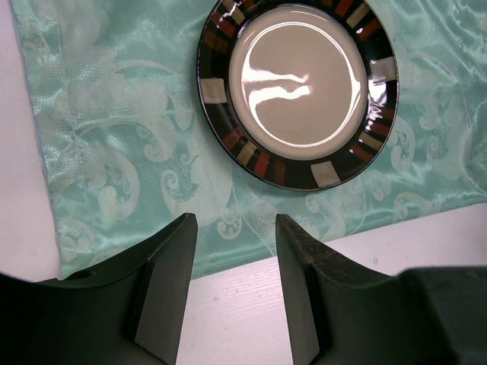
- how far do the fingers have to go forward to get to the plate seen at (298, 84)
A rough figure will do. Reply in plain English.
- Roughly 20 cm.
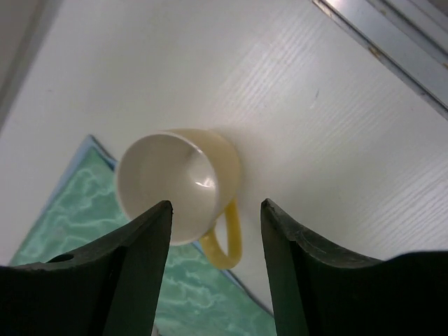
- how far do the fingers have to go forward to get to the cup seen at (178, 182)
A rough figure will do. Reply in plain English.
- Roughly 8 cm.
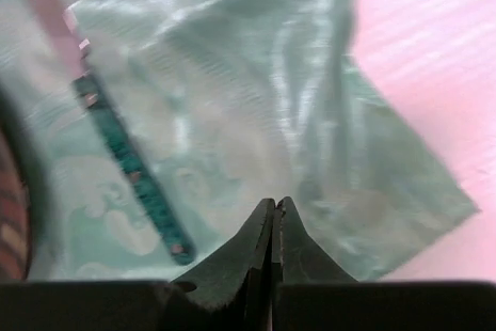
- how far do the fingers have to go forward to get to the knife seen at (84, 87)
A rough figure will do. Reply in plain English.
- Roughly 9 cm.
